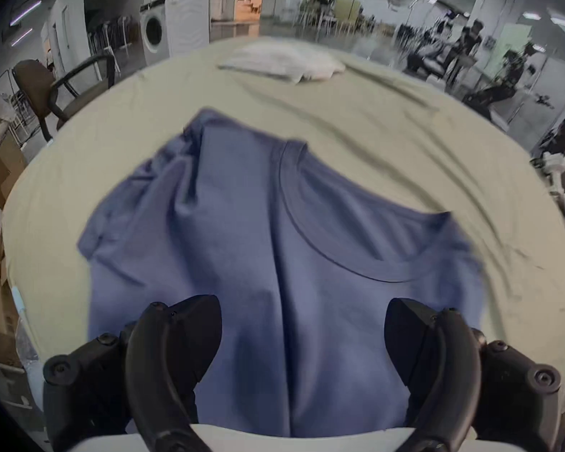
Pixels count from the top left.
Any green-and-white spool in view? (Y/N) N
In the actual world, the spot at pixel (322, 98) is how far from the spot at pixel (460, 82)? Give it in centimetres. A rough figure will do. 414
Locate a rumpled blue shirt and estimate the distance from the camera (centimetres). (278, 252), 16 centimeters
